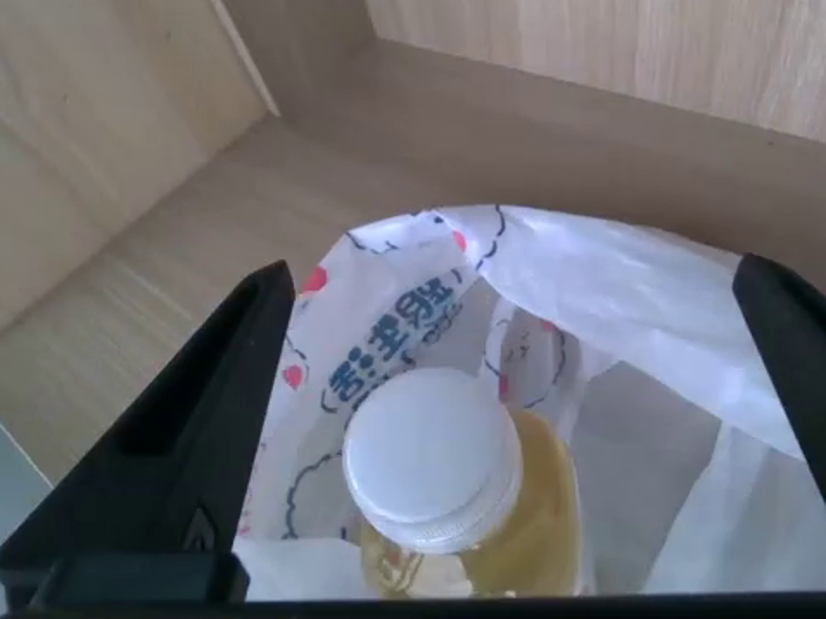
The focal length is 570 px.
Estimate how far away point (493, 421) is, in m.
0.124
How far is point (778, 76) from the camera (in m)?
0.376
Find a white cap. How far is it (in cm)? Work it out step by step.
Position in the image: (431, 457)
Endpoints: (369, 396), (497, 524)
Span in the image = sqrt((497 - 369)**2 + (524 - 396)**2) = 181 px
Physical span ~ 3.9 cm
Distance = focal length * physical span / span in the image = 570 * 3.9 / 181 = 12.3 cm
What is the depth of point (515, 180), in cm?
42.1
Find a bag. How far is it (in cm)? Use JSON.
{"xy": [574, 306], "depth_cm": 27.3}
